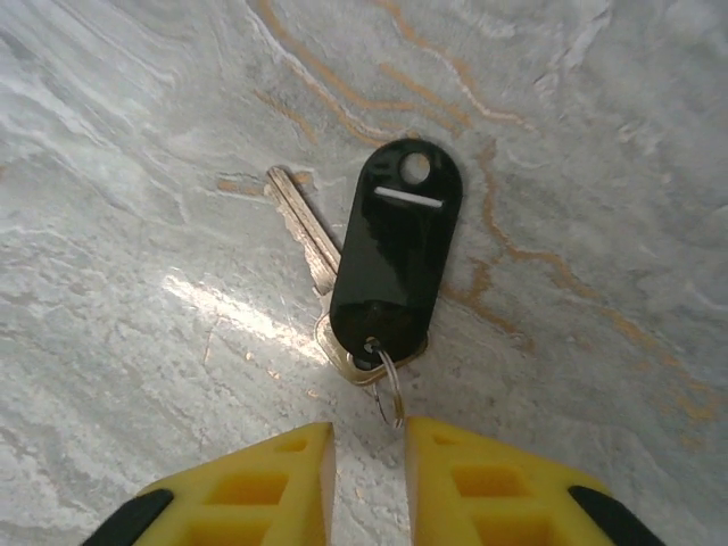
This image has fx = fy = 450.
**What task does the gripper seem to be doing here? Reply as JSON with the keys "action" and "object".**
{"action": "pick up", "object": "key with a tag"}

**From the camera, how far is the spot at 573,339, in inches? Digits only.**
3.7

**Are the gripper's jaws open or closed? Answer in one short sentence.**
The jaws are open, with a gap between them.

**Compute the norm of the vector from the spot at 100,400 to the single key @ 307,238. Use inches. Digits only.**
3.1

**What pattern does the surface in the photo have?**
Marble-like, with white and tan veins

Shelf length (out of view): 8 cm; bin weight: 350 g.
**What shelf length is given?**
8 cm

